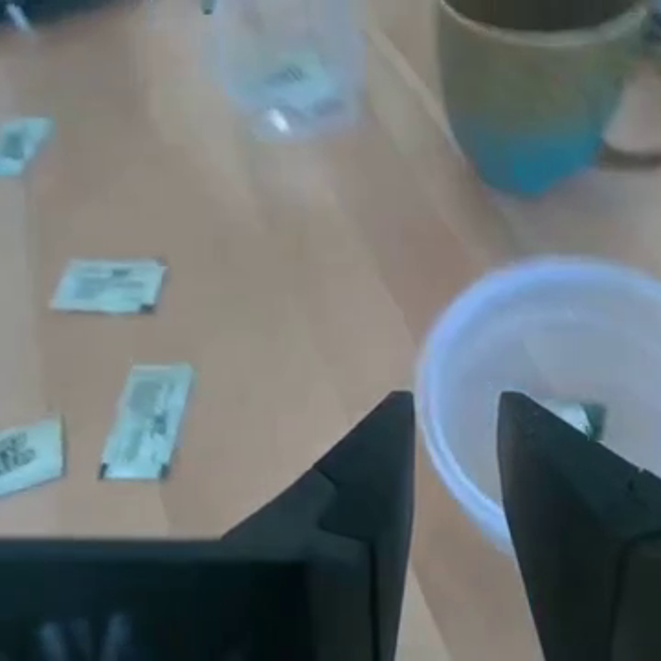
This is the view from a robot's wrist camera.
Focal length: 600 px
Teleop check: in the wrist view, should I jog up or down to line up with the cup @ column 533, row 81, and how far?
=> up 66 millimeters
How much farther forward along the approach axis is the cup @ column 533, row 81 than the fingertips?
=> around 196 millimeters
